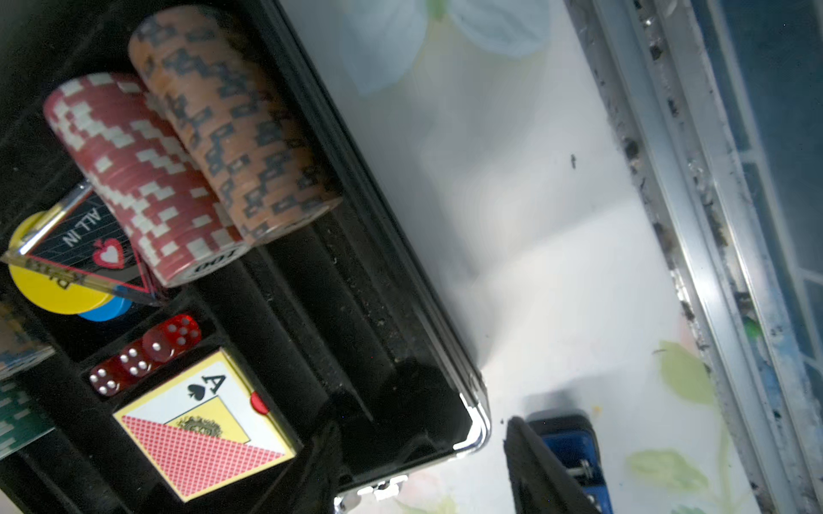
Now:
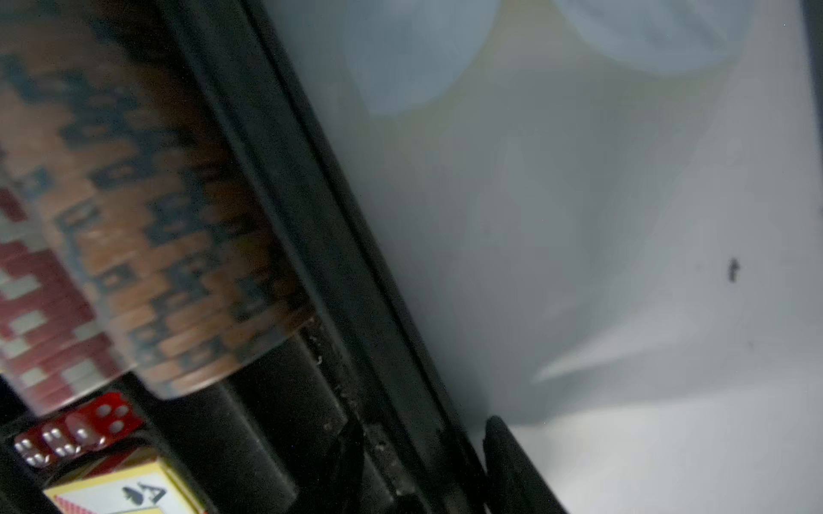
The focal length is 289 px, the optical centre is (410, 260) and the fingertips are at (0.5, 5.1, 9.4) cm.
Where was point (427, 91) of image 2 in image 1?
[391, 77]
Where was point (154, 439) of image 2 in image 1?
[216, 337]
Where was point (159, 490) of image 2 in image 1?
[219, 378]
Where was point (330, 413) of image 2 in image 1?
[344, 299]
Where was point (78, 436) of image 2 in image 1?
[152, 351]
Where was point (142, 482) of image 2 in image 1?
[206, 374]
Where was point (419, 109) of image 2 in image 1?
[387, 89]
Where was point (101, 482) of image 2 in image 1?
[169, 386]
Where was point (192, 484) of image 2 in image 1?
[245, 367]
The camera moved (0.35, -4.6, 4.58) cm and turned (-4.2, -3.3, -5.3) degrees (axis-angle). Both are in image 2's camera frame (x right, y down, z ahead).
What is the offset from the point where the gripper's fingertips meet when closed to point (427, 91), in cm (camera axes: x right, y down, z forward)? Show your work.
In image 1: (391, 77)
Lens distortion: small, but non-square pixels can throw off triangulation
Depth by eye ~ 7.6 cm
Right of the camera ~ 0.5 cm
Down from the camera ~ -4.1 cm
From the fingertips = (right, down, depth) - fingertips = (0.5, -4.1, 7.6) - (0.5, 5.1, 9.4) = (0.0, -9.2, -1.8) cm
Would the fingertips close on that exact spot? no
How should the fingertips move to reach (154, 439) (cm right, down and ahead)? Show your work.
In image 1: (216, 337)
Lens distortion: small
Without the rotation = (216, 337) rotated by (4.2, 3.3, 5.3) degrees = (237, 296)
Shift in y = 296 - 439 = -143 px
Pixels from centre = 296 - 260 = 36 px
Depth = (focal length * move down - pixels from centre * move ahead) / shift = (289 * (-4.6) - 36 * 4.58) / (-143) = (-1329.4 - 164.88) / (-143) = -1494.28 / (-143) = 10.4 cm
Right of the camera ~ -9.2 cm
Down from the camera ~ 6.0 cm
From the fingertips = (right, down, depth) - fingertips = (-9.2, 6.0, 10.4) - (0.5, 5.1, 9.4) = (-9.7, 0.9, 1.0) cm
Would the fingertips close on that exact spot? no
